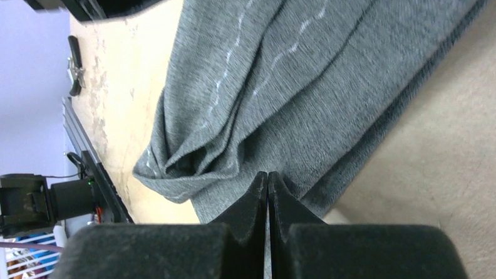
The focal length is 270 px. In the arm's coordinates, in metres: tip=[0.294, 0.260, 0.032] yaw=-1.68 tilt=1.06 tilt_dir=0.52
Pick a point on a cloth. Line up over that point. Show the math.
Cloth: at (299, 69)
Where the gripper would land: (293, 171)
Offset right in the image ≈ 0.018 m
Offset up in the image ≈ 0.055 m
Image right, in the arm's axes = (cos(yaw), sin(yaw)) = (cos(-1.68), sin(-1.68)) = (-0.109, -0.994)
Image up, in the arm's axes = (-sin(yaw), cos(yaw)) = (0.994, -0.109)
Move = offset right * image right + offset up * image up = 0.018 * (-0.109, -0.994) + 0.055 * (0.994, -0.109) = (0.053, -0.024) m
New position = tip + move = (0.294, 0.260) + (0.053, -0.024) = (0.347, 0.236) m
Distance to move = sqrt(0.053^2 + (-0.024)^2) = 0.058 m
Lined up before the move (within 0.02 m)? 0.058 >= 0.02, so no
